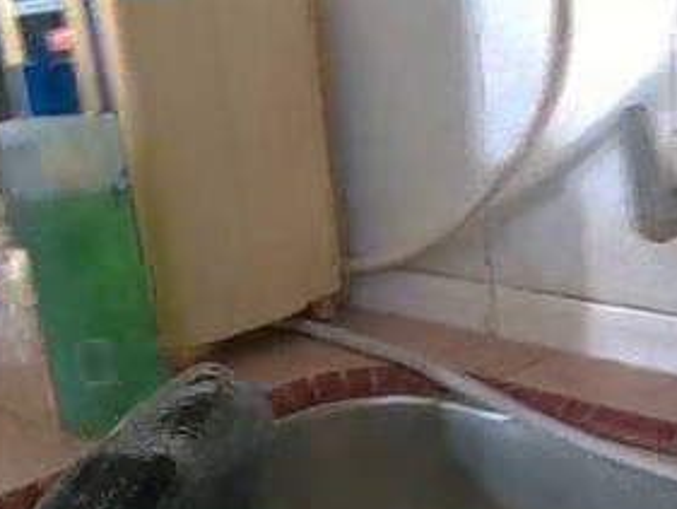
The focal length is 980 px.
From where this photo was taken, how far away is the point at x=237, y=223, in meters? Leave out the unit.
0.64
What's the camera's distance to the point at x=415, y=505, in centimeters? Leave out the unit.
59
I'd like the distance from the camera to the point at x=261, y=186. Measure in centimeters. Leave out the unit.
65
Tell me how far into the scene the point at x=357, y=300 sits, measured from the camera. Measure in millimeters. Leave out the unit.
738
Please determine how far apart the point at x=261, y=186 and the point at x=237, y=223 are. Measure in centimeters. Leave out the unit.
3
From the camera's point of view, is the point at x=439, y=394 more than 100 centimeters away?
no
